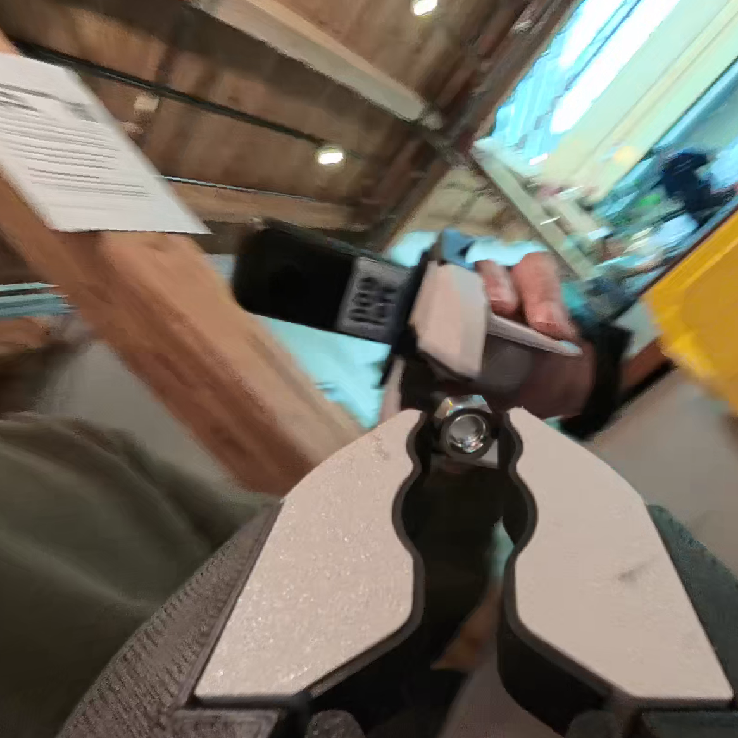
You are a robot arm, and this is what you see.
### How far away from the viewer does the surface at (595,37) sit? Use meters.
4.954 m

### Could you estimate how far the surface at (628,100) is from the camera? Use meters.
4.987 m

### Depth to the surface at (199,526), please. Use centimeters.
42.9 cm

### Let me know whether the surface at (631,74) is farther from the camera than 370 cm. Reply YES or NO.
YES

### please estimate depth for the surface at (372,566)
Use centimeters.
7.9 cm

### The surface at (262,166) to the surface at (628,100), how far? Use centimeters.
348.3 cm

